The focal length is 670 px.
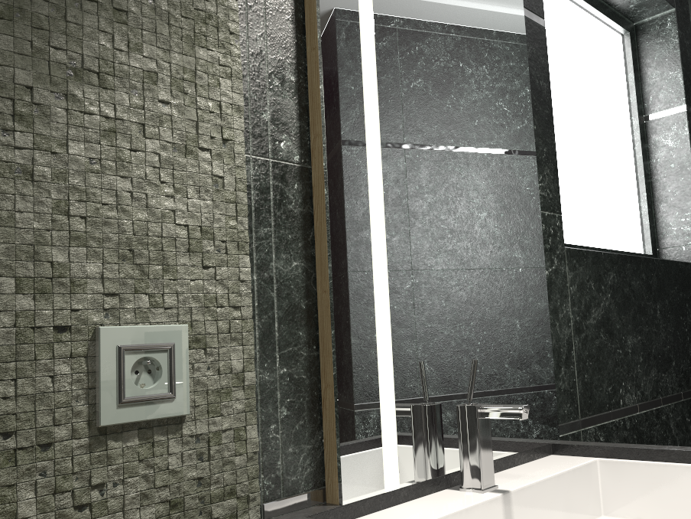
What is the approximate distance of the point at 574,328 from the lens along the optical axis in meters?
1.74

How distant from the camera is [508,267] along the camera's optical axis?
150 cm

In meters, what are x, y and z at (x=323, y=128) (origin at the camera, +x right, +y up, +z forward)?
(-0.04, 0.23, 1.20)

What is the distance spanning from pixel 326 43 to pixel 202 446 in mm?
710

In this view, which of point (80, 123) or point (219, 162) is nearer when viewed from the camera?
point (80, 123)

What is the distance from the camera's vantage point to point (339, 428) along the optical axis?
3.69ft

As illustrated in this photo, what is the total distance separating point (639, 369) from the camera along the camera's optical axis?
197 centimetres

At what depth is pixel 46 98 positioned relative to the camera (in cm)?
95

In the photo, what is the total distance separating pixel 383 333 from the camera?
1.22 metres

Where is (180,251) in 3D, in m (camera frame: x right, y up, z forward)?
(-0.24, 0.01, 1.04)

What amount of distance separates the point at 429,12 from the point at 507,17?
1.01ft

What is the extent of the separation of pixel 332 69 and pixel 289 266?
1.20 ft

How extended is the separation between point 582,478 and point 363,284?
0.66 metres

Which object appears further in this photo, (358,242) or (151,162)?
(358,242)

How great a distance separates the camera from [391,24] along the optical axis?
1.34m

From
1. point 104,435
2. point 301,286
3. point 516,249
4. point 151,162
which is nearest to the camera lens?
point 104,435

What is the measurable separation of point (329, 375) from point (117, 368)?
0.34 m

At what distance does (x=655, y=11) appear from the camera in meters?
2.61

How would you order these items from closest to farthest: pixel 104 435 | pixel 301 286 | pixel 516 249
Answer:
1. pixel 104 435
2. pixel 301 286
3. pixel 516 249

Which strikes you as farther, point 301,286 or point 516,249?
point 516,249

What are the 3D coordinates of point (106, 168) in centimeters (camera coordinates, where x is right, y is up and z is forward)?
(-32, 13, 98)

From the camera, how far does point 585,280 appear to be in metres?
1.81

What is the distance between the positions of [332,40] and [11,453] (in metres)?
0.81
